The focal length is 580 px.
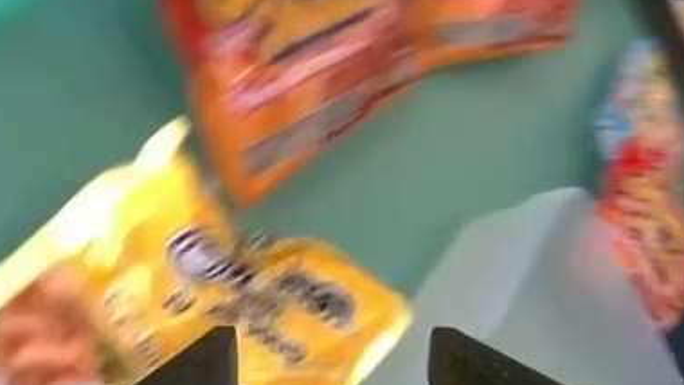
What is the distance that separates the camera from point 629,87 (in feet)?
1.62

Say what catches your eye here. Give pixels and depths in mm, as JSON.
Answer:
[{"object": "yellow packet", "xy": [152, 326], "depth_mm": 170}]

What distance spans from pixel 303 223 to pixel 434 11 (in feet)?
0.49

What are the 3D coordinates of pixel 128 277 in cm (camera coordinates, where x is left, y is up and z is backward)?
(6.4, -2.6, -16.8)

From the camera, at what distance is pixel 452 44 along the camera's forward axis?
0.35m

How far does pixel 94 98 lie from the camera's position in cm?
22.4

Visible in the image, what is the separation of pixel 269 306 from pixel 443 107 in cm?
21.2

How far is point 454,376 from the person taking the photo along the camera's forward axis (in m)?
0.09

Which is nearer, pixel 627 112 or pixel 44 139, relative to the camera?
pixel 44 139

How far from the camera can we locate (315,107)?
10.41 inches

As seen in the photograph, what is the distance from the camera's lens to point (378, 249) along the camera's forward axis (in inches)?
12.35

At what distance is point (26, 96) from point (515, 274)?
0.22 metres

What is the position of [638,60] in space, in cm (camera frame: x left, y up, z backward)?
(-24.3, 10.8, -52.1)

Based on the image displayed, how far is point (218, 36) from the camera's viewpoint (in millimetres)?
222

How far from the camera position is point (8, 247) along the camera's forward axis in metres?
0.19

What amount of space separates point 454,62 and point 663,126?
0.24 m

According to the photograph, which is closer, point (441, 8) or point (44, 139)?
point (44, 139)

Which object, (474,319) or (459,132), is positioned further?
(459,132)
